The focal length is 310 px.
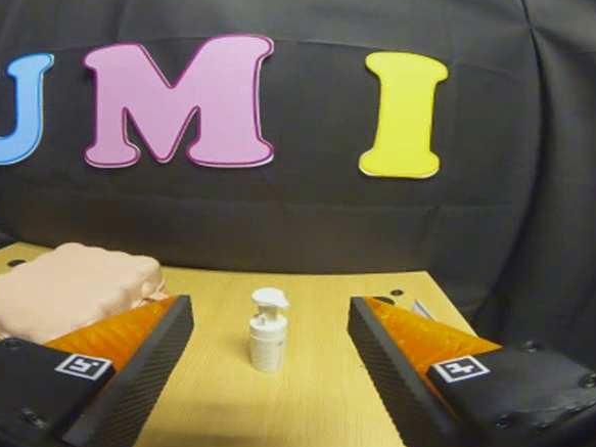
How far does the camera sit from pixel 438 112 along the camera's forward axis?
20.32 inches

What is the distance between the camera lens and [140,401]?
7.1 centimetres

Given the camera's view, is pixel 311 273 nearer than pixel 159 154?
No

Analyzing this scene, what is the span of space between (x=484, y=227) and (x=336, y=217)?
1.248ft

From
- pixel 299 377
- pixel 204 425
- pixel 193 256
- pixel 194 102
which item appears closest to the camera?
pixel 204 425

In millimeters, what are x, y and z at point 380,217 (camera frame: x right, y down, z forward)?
(165, -12, 603)

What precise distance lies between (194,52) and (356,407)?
2.179 ft

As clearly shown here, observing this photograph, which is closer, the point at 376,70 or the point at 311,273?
the point at 376,70

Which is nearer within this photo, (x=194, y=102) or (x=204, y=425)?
(x=204, y=425)

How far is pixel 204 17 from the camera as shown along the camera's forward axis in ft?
1.366

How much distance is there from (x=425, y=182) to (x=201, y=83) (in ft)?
1.544

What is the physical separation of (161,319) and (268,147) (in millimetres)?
451

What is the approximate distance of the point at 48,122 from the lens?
0.463m

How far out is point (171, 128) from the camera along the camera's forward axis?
49.0 cm

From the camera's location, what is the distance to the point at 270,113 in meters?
0.494

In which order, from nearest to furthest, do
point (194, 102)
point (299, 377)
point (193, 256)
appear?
1. point (299, 377)
2. point (194, 102)
3. point (193, 256)

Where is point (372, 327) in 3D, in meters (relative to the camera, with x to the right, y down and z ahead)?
(0.031, 0.049, 0.118)

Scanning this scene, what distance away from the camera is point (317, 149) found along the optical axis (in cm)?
52.9

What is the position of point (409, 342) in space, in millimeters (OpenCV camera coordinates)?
(43, 51, 102)

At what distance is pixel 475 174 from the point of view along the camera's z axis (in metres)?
0.581

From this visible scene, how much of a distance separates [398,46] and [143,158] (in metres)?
0.539

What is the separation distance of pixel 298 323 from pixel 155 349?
43.5cm

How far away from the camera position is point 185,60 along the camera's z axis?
1.450 feet
